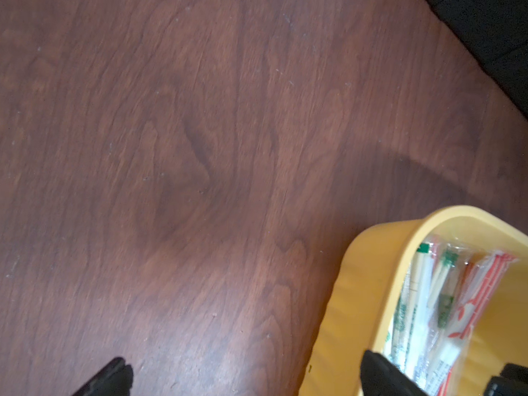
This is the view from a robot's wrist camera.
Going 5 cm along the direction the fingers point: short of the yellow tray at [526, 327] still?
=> yep
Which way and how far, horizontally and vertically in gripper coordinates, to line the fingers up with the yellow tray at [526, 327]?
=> right: 21.2 cm, down: 6.5 cm
